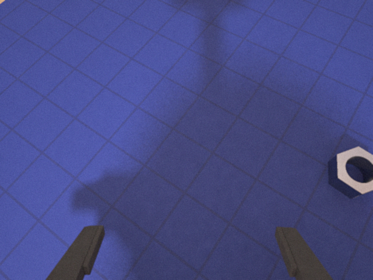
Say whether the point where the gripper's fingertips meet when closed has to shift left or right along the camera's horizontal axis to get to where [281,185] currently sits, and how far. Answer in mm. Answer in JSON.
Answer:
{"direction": "right", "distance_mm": 59}

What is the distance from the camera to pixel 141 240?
16.4 cm

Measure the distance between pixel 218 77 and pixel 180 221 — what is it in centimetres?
11.1

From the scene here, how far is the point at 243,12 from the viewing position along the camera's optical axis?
0.238m

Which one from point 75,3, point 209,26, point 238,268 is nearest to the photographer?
point 238,268

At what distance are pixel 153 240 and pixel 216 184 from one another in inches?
2.04

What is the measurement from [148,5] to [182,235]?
0.200 metres

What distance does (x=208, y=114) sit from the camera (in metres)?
0.198

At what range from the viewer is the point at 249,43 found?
22.3cm

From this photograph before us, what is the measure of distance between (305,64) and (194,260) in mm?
163

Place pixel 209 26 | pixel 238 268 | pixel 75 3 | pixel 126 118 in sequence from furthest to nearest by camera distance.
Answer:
pixel 75 3 → pixel 209 26 → pixel 126 118 → pixel 238 268

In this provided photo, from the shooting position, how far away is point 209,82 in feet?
0.687

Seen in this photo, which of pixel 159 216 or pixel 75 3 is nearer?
pixel 159 216

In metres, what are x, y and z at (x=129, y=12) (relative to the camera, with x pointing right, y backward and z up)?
(-0.051, -0.246, 0.115)

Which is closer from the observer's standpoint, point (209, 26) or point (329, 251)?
point (329, 251)

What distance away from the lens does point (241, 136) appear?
189 mm

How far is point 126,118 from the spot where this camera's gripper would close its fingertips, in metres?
0.098

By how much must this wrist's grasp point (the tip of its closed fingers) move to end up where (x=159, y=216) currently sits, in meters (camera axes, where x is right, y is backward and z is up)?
(-0.018, -0.032, -0.002)

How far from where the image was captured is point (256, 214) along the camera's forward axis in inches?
6.57

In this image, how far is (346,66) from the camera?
0.209 meters

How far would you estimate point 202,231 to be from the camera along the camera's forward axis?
16.4 cm

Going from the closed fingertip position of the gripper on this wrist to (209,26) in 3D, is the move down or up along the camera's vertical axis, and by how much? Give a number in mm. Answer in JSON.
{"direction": "up", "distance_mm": 142}

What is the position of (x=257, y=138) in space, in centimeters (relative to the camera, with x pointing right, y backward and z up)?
(4.9, -18.8, 0.1)

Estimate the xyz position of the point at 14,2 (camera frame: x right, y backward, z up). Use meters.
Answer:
(-0.164, -0.260, 0.131)

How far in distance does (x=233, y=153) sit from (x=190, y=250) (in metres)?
0.067

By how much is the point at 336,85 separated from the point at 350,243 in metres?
0.110
